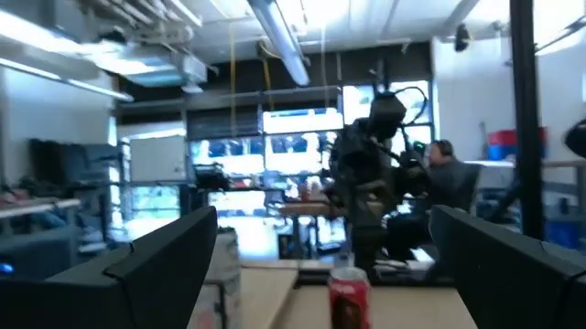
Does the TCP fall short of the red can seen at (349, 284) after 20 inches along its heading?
No.
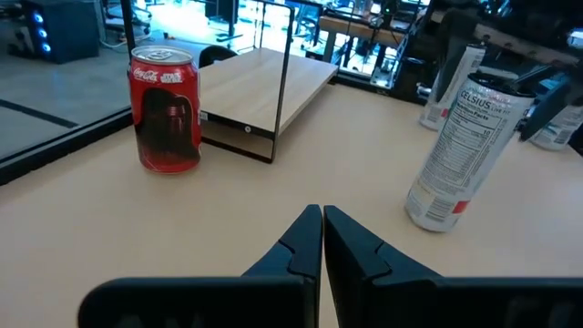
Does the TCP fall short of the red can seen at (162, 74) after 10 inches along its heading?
No.
